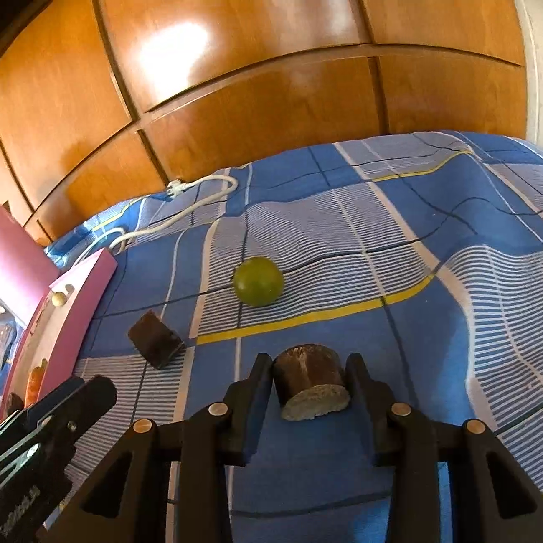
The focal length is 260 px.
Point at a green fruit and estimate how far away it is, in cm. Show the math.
Location: (257, 277)
Edge pixels: (240, 264), (275, 300)
Size in the image = √((275 − 240)² + (300 − 264)²) = 50 px
Physical size ≈ 3.2 cm
Depth = focal length × physical size / size in the image = 260 × 3.2 / 50 = 16.6 cm
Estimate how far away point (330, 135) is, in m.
0.363
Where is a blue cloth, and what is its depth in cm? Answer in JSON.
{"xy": [484, 280], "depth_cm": 12.0}
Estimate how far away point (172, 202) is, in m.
0.328
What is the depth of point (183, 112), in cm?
29.6
